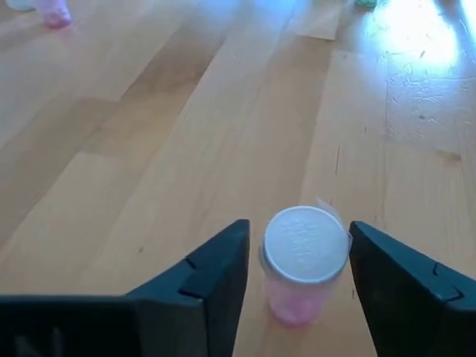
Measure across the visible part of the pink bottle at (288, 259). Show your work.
Physical span ≈ 2.3 cm
Opposite edges: (261, 247), (334, 281)
Span in the image = √((334 - 261)² + (281 - 247)²) = 81 px
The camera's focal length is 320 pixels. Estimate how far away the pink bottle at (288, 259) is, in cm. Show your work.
Distance = focal length · physical span / span in the image = 320 · 2.3 / 81 = 9.1 cm
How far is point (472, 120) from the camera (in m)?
0.224
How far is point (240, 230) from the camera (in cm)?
9.4
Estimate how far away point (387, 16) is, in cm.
31.5
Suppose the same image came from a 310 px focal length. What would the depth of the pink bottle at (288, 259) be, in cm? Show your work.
Distance = focal length · physical span / span in the image = 310 · 2.3 / 81 = 8.8 cm
